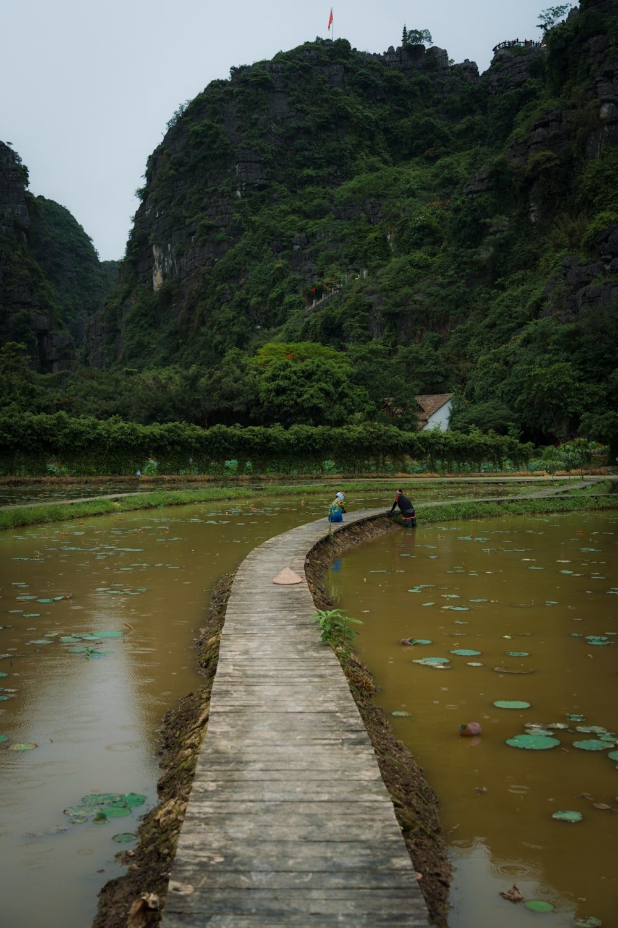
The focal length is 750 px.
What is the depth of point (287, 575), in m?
8.516
